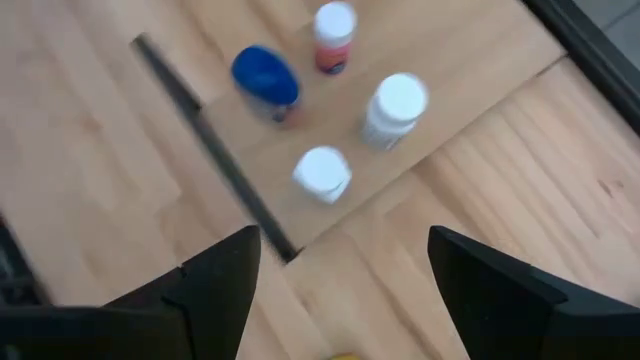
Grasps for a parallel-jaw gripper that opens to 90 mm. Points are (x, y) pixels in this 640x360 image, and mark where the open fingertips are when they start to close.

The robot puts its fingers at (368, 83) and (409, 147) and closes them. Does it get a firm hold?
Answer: Yes

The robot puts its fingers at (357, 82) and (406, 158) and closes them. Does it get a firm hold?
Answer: Yes

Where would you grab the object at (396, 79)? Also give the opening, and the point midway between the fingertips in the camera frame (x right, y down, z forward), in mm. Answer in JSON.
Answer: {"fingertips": [[362, 94], [423, 130]], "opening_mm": 67, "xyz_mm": [71, -67, 308]}

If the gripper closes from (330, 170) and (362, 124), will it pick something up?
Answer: No

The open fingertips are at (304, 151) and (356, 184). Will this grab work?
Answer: Yes

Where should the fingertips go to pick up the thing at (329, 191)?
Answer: [[289, 170], [359, 184]]

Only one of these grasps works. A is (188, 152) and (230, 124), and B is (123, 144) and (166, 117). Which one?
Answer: A

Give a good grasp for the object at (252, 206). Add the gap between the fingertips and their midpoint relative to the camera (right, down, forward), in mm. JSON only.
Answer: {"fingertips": [[202, 164], [235, 141]], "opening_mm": 31, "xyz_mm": [-77, -24, 256]}

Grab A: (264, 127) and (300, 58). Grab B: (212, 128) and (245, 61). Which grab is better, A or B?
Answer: A

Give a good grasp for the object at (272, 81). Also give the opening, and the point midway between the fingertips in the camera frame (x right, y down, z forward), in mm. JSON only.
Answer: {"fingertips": [[252, 118], [281, 51]], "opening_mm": 74, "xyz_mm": [-48, -95, 313]}

